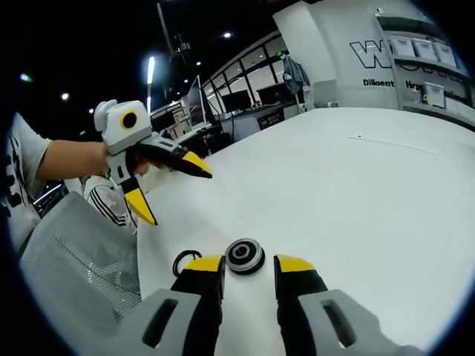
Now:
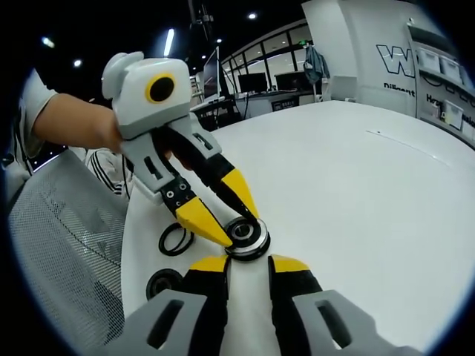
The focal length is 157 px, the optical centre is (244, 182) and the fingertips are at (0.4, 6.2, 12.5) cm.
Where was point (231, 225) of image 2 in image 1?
[232, 247]
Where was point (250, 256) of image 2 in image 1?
[249, 270]
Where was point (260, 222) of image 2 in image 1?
[254, 242]
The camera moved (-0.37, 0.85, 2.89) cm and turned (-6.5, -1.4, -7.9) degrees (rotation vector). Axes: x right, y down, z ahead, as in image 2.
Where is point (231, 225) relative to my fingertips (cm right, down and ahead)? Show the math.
Same point in image 1: (232, 247)
Lens distortion: small
With the camera's turn undone = (232, 247) rotated by (6.5, 1.4, 7.9) degrees = (229, 225)
Parallax in x = 229 − 231 = -2 px, too small to triangulate
Depth ≈ 13.8 cm
Right of the camera = (x − centre x) × depth / focal length = (231 − 244) × 13.8 / 157 = -1.1 cm
Down from the camera = (y − centre y) × depth / focal length = (225 − 182) × 13.8 / 157 = 3.8 cm
From the fingertips = (right, down, depth) − fingertips = (-1.1, 3.8, 13.8) − (0.4, 6.2, 12.5) = (-1.5, -2.4, 1.3) cm
Would closing now pinch that exact spot? no
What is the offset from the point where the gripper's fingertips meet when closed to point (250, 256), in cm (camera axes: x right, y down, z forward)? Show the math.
Same point in image 1: (249, 270)
Lens distortion: too large to triangulate
Depth ≈ 11.8 cm
Right of the camera ≈ 0.4 cm
Down from the camera ≈ 6.0 cm
From the fingertips = (right, down, depth) − fingertips = (0.4, 6.0, 11.8) − (0.4, 6.2, 12.5) = (0.0, -0.2, -0.7) cm
Would closing now pinch that exact spot? yes
